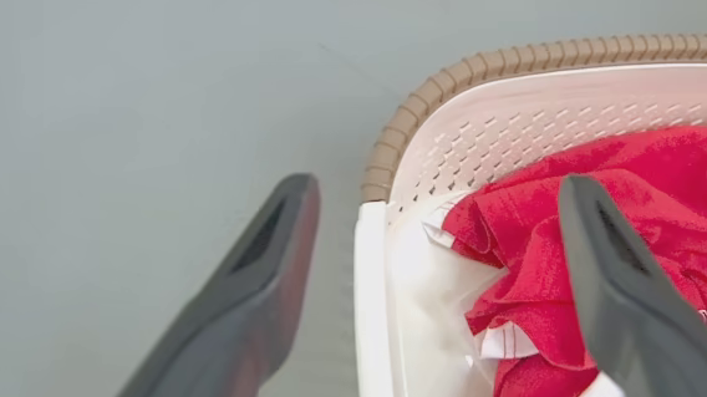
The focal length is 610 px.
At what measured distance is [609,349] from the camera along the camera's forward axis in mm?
81

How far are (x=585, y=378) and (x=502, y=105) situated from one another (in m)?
0.125

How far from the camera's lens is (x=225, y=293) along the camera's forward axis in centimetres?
8.9

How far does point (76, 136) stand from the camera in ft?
1.126

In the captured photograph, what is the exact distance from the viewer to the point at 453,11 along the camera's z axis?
0.392 metres

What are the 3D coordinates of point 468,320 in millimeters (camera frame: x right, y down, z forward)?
(55, 58, 293)

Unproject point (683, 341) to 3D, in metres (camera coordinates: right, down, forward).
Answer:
(0.039, 0.017, 0.070)

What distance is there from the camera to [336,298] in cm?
33.4

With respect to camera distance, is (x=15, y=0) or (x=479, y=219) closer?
(x=479, y=219)

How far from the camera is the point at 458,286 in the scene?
1.040ft

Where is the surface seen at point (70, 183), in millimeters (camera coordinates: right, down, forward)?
(-149, -9, 337)

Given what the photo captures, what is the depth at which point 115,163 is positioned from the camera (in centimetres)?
34.2

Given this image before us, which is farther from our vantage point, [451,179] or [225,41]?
[225,41]

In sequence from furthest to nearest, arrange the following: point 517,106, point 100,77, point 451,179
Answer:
point 100,77 > point 451,179 > point 517,106

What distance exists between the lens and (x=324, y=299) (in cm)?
33.3

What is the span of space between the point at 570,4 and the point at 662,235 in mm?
205

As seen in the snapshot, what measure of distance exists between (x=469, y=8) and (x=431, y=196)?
0.152 metres

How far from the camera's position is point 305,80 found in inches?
14.50

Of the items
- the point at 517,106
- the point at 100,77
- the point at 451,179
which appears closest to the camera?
the point at 517,106

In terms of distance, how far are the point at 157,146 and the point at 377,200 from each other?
184 millimetres

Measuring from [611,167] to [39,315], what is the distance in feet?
0.956

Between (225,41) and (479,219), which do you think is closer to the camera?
(479,219)

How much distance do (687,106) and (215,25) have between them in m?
0.265
